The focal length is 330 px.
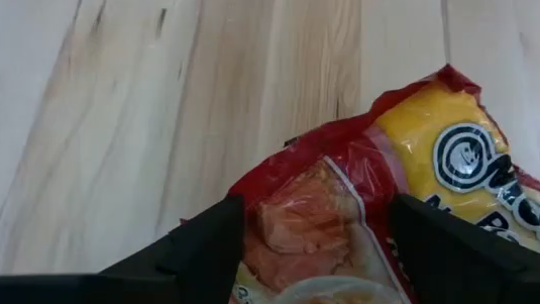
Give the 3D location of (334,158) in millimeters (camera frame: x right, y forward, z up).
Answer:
(20, 101, -2)

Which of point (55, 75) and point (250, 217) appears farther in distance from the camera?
point (55, 75)

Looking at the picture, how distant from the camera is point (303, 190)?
0.325 feet

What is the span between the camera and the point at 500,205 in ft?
0.29

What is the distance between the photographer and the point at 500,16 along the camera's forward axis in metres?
0.17

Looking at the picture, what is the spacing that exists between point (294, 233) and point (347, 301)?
23 mm

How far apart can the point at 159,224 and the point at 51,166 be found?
4.9 cm

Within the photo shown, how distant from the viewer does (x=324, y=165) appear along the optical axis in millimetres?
101

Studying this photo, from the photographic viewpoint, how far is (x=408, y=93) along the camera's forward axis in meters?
0.10

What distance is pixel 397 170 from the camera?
9.7 centimetres

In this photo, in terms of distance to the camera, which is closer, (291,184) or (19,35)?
(291,184)

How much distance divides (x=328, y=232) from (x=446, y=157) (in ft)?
0.14

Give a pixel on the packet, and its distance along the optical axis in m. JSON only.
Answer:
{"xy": [309, 215], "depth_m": 0.096}

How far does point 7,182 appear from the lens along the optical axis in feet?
0.42

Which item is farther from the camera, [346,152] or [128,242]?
[128,242]

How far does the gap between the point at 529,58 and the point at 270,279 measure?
0.18 m

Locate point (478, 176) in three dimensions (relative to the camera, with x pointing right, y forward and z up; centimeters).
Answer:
(6.2, 9.2, -0.7)

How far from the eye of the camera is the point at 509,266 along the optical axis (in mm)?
58
